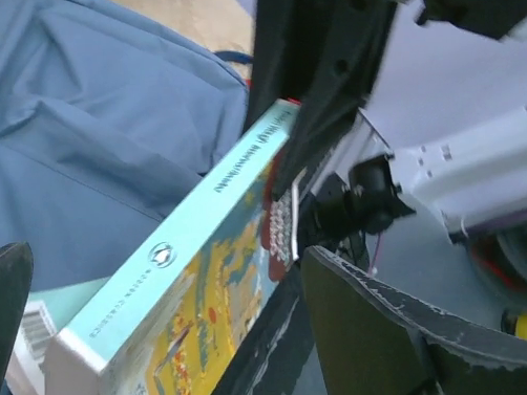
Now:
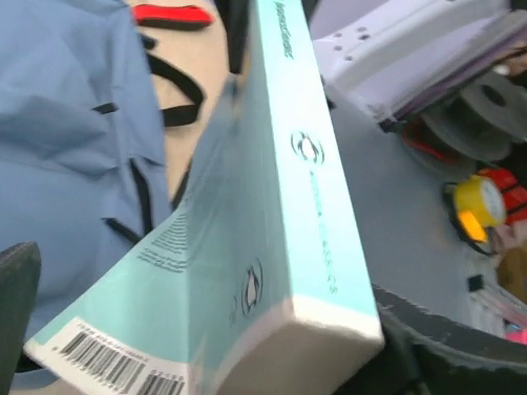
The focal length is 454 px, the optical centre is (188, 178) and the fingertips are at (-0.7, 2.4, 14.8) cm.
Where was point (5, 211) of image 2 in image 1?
[109, 244]
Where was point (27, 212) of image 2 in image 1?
[125, 249]
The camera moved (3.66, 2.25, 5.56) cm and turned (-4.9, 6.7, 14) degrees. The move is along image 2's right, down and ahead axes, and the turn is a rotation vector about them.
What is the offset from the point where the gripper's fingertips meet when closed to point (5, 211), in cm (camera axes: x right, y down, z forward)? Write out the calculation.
Same point in image 1: (109, 244)
Lens distortion: small
Without the rotation = (109, 244) rotated by (4.9, -6.7, -14) degrees = (69, 230)
Shift in x = 69 - 5 = 64 px
Pixels from centre = 69 - 188 = -119 px
Depth = (focal length · move right - pixels from centre · move ahead) / shift = (454 · 3.66 - (-119) · 5.56) / 64 = (1661.64 - (-661.64)) / 64 = 2323.28 / 64 = 36.3 cm
Right of the camera = (x - centre x) · depth / focal length = (5 - 188) · 36.3 / 454 = -14.6 cm
Down from the camera = (y - centre y) · depth / focal length = (211 - 178) · 36.3 / 454 = 2.6 cm
From the fingertips = (right, down, depth) - fingertips = (-14.6, 2.6, 36.3) - (-0.7, 2.4, 14.8) = (-13.9, 0.2, 21.5) cm
Is that point where the fingertips would close? no
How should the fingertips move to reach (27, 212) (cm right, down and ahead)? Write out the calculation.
Same point in image 1: (125, 249)
Lens distortion: small
Without the rotation = (125, 249) rotated by (4.9, -6.7, -14) degrees = (86, 231)
Shift in x = 86 - 27 = 59 px
Pixels from centre = 86 - 188 = -102 px
Depth = (focal length · move right - pixels from centre · move ahead) / shift = (454 · 3.66 - (-102) · 5.56) / 59 = (1661.64 - (-567.12)) / 59 = 2228.76 / 59 = 37.8 cm
Right of the camera = (x - centre x) · depth / focal length = (27 - 188) · 37.8 / 454 = -13.4 cm
Down from the camera = (y - centre y) · depth / focal length = (212 - 178) · 37.8 / 454 = 2.8 cm
From the fingertips = (right, down, depth) - fingertips = (-13.4, 2.8, 37.8) - (-0.7, 2.4, 14.8) = (-12.7, 0.4, 23.0) cm
Is that point where the fingertips would close? no
